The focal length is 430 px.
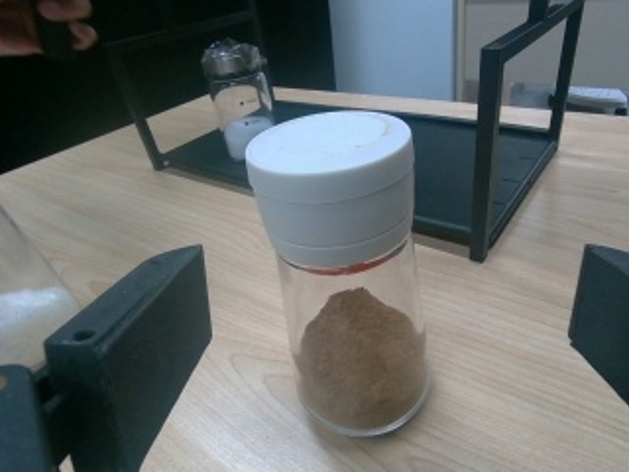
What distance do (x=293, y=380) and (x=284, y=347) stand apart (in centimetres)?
2.8

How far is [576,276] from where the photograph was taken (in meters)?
0.271

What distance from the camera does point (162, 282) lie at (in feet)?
0.259

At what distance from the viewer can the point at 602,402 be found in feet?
0.650

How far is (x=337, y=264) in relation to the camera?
0.485ft

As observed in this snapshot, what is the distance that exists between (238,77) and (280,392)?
329 mm

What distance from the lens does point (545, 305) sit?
0.835 feet

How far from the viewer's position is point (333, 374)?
18.1 cm

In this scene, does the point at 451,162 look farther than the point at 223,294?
Yes

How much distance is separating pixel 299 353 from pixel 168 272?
0.380 feet

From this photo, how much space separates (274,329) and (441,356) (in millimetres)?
108

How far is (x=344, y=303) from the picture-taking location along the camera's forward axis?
0.525 ft

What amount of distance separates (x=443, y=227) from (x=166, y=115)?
2.113 ft

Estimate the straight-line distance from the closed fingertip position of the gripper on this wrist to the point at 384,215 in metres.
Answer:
0.032

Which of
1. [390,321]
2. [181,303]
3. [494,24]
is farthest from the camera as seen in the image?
[494,24]

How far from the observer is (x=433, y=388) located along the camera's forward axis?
222 mm

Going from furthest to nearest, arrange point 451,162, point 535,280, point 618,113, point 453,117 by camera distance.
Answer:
1. point 618,113
2. point 453,117
3. point 451,162
4. point 535,280

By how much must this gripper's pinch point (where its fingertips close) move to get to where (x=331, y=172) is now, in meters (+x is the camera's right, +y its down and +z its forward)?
(-0.014, -0.026, 0.016)

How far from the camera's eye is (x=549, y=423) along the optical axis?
19.4cm

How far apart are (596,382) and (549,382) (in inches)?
0.93

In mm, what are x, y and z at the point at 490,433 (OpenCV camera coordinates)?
(84, 94, 196)

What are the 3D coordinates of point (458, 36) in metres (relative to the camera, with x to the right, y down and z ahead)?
(0.560, -0.774, 1.607)

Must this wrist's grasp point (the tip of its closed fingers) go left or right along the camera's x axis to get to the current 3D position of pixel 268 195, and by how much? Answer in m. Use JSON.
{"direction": "left", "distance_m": 0.034}

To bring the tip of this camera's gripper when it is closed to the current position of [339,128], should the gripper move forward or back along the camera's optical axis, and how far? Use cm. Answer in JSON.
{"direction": "forward", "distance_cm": 3.7}

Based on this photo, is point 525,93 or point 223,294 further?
point 525,93

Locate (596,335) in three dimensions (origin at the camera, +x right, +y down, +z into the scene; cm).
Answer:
(6.2, 2.2, 8.8)

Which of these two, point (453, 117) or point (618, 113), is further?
point (618, 113)
